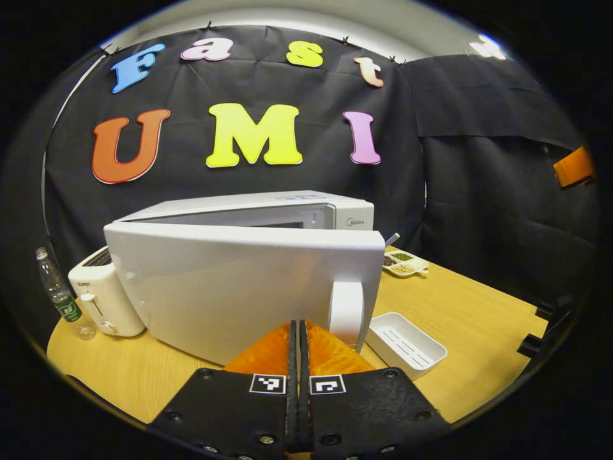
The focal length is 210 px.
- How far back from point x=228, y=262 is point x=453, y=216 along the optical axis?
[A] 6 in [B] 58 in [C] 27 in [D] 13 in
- [C] 27 in
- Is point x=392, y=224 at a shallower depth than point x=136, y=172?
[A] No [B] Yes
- [A] No
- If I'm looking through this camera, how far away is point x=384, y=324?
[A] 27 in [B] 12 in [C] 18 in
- [B] 12 in
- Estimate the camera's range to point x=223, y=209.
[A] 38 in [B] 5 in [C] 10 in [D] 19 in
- [C] 10 in
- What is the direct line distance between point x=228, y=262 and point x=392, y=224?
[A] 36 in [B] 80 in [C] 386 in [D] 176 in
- [A] 36 in
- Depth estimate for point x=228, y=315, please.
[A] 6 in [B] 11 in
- [A] 6 in
